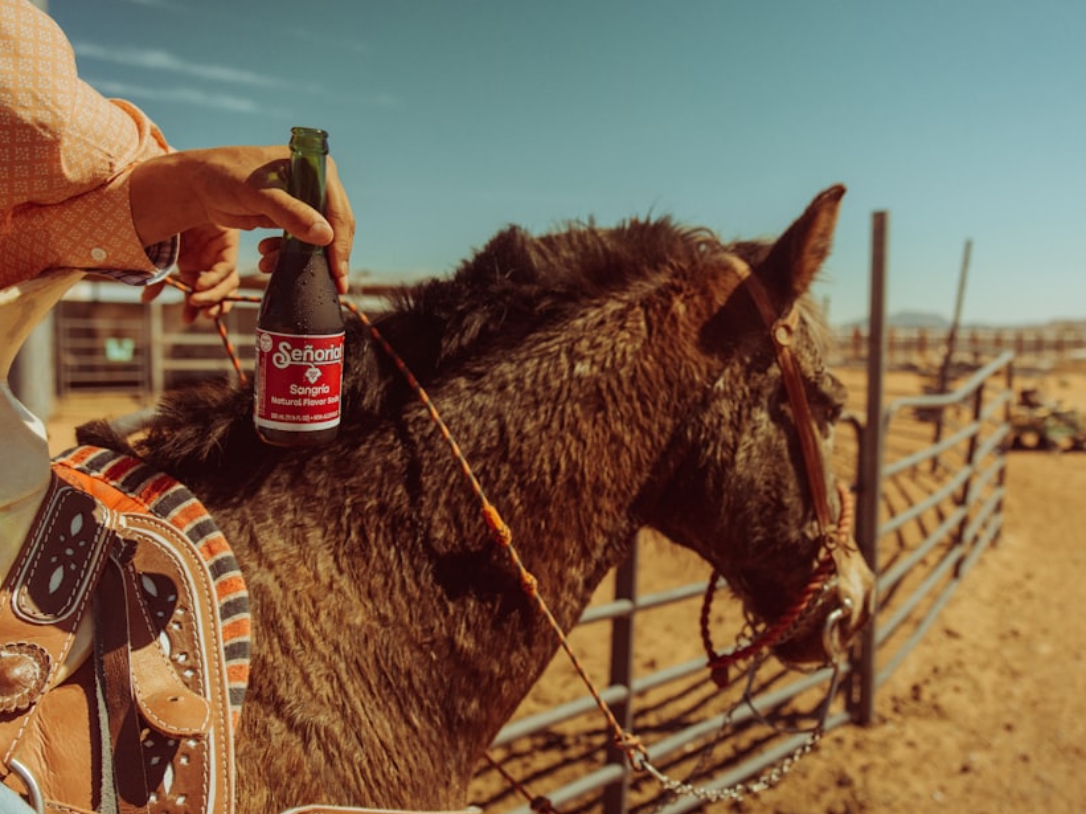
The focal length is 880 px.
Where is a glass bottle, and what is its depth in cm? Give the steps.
Position in the image: (299, 323)
Edge pixels: (294, 445), (307, 127)
Apparent size = √((307 - 294)² + (445 - 127)²) = 318 px
True size ≈ 26.8 cm
Distance from the camera = focal length · true size / apparent size = 880 · 26.8 / 318 = 74.2 cm
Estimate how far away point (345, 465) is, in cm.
87.0
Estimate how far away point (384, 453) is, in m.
0.88
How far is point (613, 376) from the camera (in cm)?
95.7
